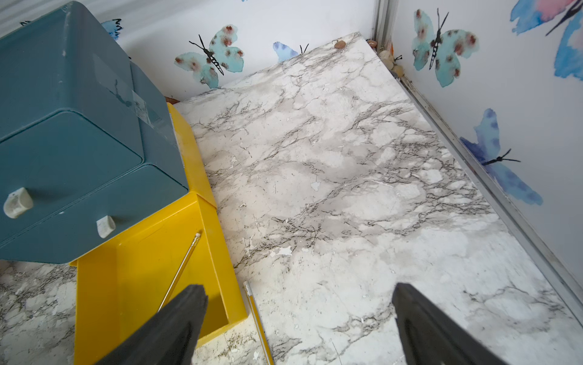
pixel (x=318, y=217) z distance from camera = 313 mm
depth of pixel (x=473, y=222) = 272 mm
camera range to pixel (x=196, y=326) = 90 mm
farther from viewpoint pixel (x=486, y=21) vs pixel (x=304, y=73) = pixel (x=304, y=73)
